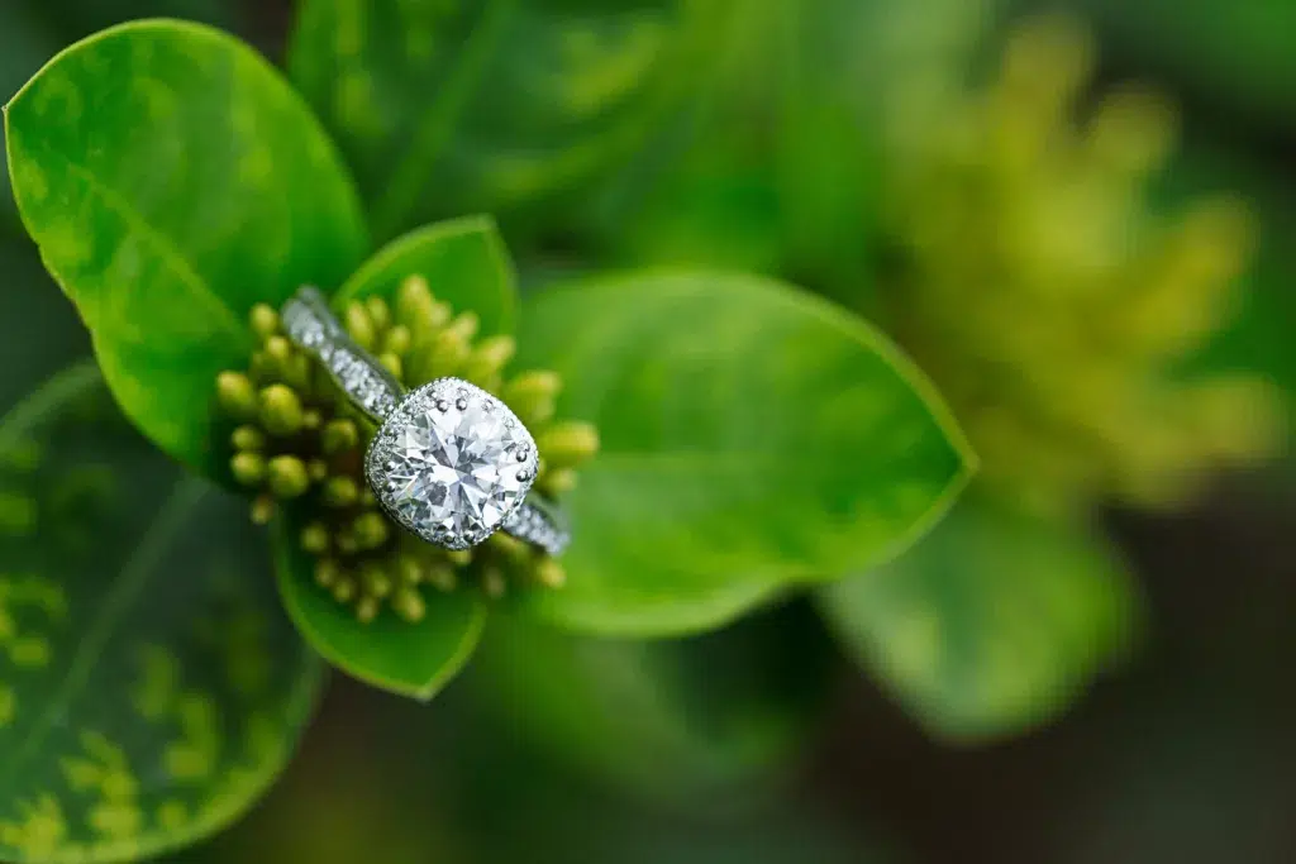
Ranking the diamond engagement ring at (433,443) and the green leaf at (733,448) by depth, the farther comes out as the green leaf.
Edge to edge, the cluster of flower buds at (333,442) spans two centimetres.
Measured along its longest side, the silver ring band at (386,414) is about two centimetres.
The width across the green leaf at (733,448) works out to two centimetres.
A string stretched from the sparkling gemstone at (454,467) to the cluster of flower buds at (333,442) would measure one centimetre.
